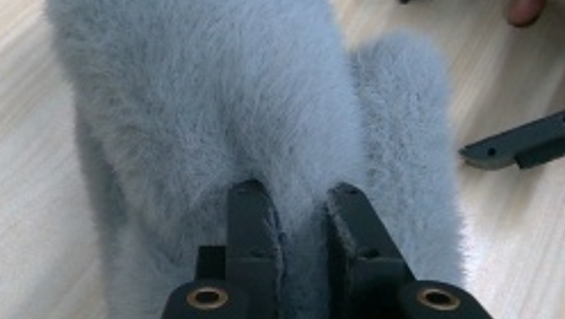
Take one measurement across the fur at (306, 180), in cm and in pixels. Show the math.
True size ≈ 11.6 cm
Edges: (93, 200), (451, 168)
Apparent size = √((451 − 93)² + (200 − 168)²) = 359 px
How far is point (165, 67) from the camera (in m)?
0.114
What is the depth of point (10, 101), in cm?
18.4
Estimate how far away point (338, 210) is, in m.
0.095
